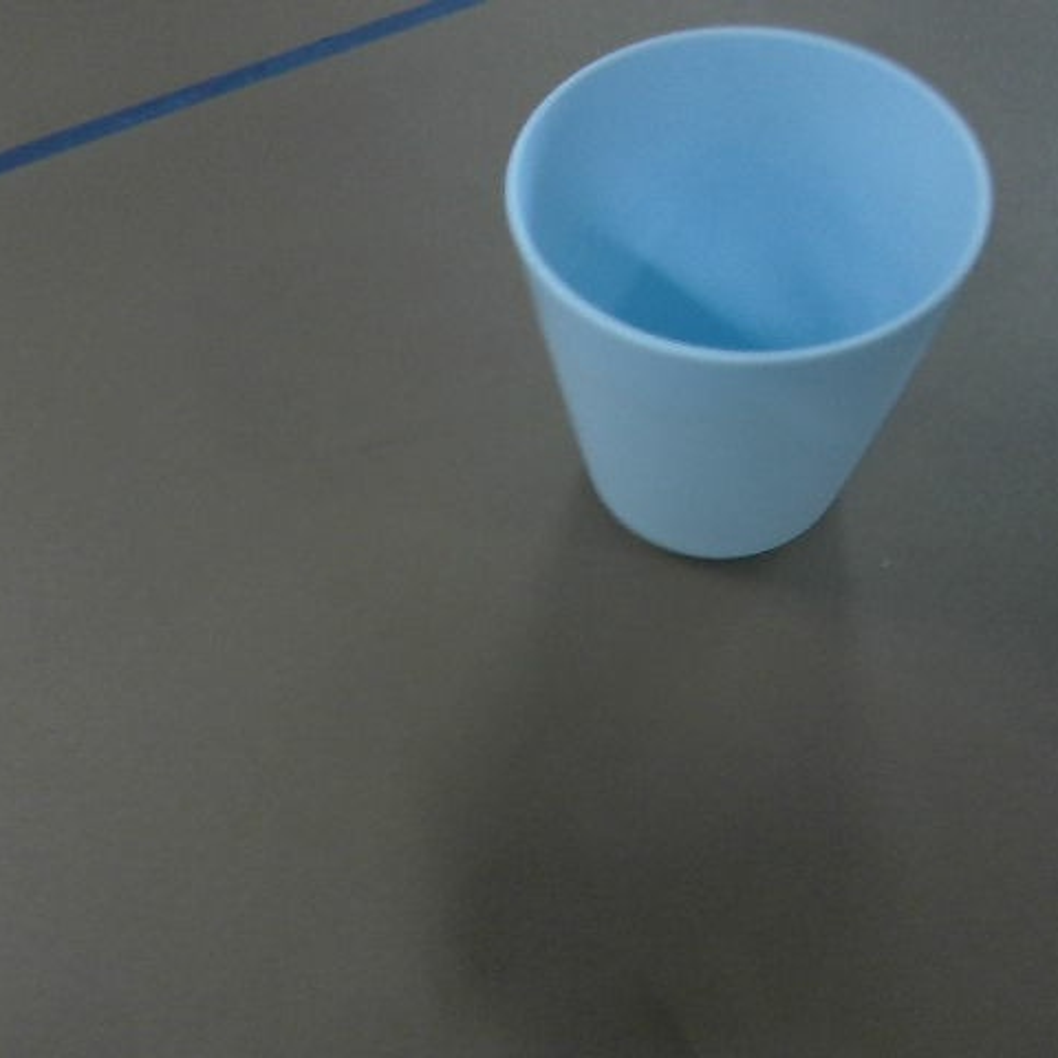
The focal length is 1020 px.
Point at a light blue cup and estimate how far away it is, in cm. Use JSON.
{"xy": [748, 210], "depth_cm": 20.8}
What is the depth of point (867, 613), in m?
0.22
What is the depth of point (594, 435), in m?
0.19
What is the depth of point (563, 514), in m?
0.23
